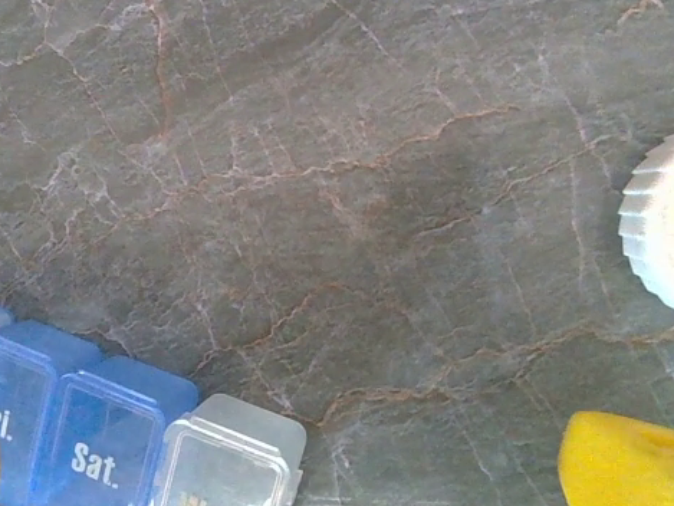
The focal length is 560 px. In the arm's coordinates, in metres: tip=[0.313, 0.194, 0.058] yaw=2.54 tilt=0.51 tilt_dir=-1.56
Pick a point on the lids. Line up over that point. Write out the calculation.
Lids: at (107, 456)
Going straight down, the gripper lands at: (333, 369)
Error right in the picture ≈ -0.046 m
Error up in the picture ≈ -0.017 m
Picture right, in the arm's axes = (cos(yaw), sin(yaw)) = (cos(2.54), sin(2.54)) = (-0.824, 0.566)
Picture up, in the arm's axes = (-sin(yaw), cos(yaw)) = (-0.566, -0.824)
Move = error right * picture right + error up * picture up = -0.046 * (-0.824, 0.566) + (-0.017) * (-0.566, -0.824) = (0.048, -0.012) m
Goal = tip + move = (0.313, 0.194) + (0.048, -0.012) = (0.361, 0.182) m
Length of the move = sqrt(0.048^2 + (-0.012)^2) = 0.049 m
Lined up before the move (within 0.02 m)? 0.049 >= 0.02, so no
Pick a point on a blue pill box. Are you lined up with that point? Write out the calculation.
Blue pill box: at (56, 434)
Going straight down, the gripper lands at: (333, 369)
Error right in the picture ≈ -0.059 m
Error up in the picture ≈ -0.014 m
Picture right, in the arm's axes = (cos(yaw), sin(yaw)) = (cos(2.54), sin(2.54)) = (-0.824, 0.566)
Picture up, in the arm's axes = (-sin(yaw), cos(yaw)) = (-0.566, -0.824)
Move = error right * picture right + error up * picture up = -0.059 * (-0.824, 0.566) + (-0.014) * (-0.566, -0.824) = (0.057, -0.022) m
Goal = tip + move = (0.313, 0.194) + (0.057, -0.022) = (0.370, 0.172) m
Length of the move = sqrt(0.057^2 + (-0.022)^2) = 0.061 m
Lined up (within 0.02 m)? 0.061 >= 0.02, so no
